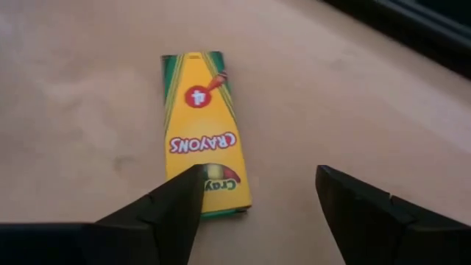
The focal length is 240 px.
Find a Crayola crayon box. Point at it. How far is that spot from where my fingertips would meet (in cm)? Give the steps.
Where the fingertips would meet: pixel (259, 174), depth ~ 10.9 cm
Crayola crayon box: pixel (202, 132), depth ~ 11.1 cm
Forward = object depth - fingertip depth = 11.1 - 10.9 = 0.2 cm
Right of the fingertips ~ -2.7 cm
Down from the fingertips ~ -1.9 cm
Total distance = sqrt(forward**2 + right**2 + down**2) = sqrt(0.2**2 + (-2.7)**2 + (-1.9)**2) = 3.3 cm
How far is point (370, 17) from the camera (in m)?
0.179
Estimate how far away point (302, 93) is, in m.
0.139
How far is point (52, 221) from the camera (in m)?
0.096
